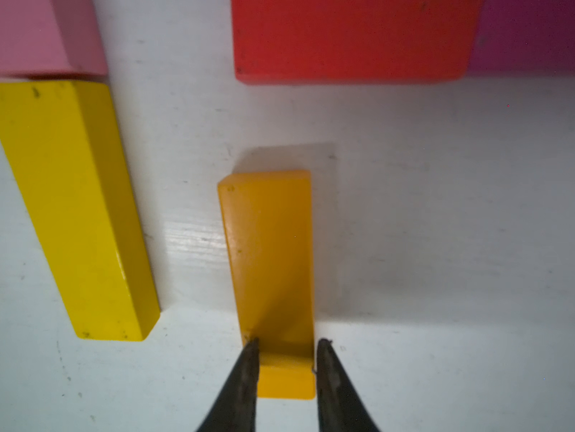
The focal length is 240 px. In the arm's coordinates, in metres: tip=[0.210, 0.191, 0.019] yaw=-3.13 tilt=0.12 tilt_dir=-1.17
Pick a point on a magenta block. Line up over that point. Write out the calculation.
Magenta block: pixel (548, 34)
Spot straight below the gripper: (280, 353)
Offset right in the picture ≈ 0.063 m
Offset up in the picture ≈ 0.098 m
Picture right, in the arm's axes = (cos(yaw), sin(yaw)) = (cos(-3.13), sin(-3.13)) = (-1.000, -0.012)
Picture up, in the arm's axes = (-sin(yaw), cos(yaw)) = (0.012, -1.000)
Move = offset right × picture right + offset up × picture up = 0.063 × (-1.000, -0.012) + 0.098 × (0.012, -1.000) = (-0.062, -0.099) m
New position = tip + move = (0.210, 0.191) + (-0.062, -0.099) = (0.148, 0.092) m
Length of the move = √((-0.062)² + (-0.099)²) = 0.117 m
Lined up before moving (within 0.02 m)? 0.117 ≥ 0.02, so no
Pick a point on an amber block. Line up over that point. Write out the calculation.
Amber block: pixel (268, 255)
Spot straight below the gripper: (280, 353)
Offset right in the picture ≈ -0.004 m
Offset up in the picture ≈ 0.042 m
Picture right, in the arm's axes = (cos(yaw), sin(yaw)) = (cos(-3.13), sin(-3.13)) = (-1.000, -0.012)
Picture up, in the arm's axes = (-sin(yaw), cos(yaw)) = (0.012, -1.000)
Move = offset right × picture right + offset up × picture up = -0.004 × (-1.000, -0.012) + 0.042 × (0.012, -1.000) = (0.005, -0.042) m
New position = tip + move = (0.210, 0.191) + (0.005, -0.042) = (0.215, 0.149) m
Length of the move = √(0.005² + (-0.042)²) = 0.042 m
Lined up before moving (within 0.02 m)? 0.042 ≥ 0.02, so no
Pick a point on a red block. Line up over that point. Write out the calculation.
Red block: pixel (350, 37)
Spot straight below the gripper: (280, 353)
Offset right in the picture ≈ 0.016 m
Offset up in the picture ≈ 0.098 m
Picture right, in the arm's axes = (cos(yaw), sin(yaw)) = (cos(-3.13), sin(-3.13)) = (-1.000, -0.012)
Picture up, in the arm's axes = (-sin(yaw), cos(yaw)) = (0.012, -1.000)
Move = offset right × picture right + offset up × picture up = 0.016 × (-1.000, -0.012) + 0.098 × (0.012, -1.000) = (-0.015, -0.098) m
New position = tip + move = (0.210, 0.191) + (-0.015, -0.098) = (0.195, 0.093) m
Length of the move = √((-0.015)² + (-0.098)²) = 0.099 m
Lined up before moving (within 0.02 m)? 0.099 ≥ 0.02, so no
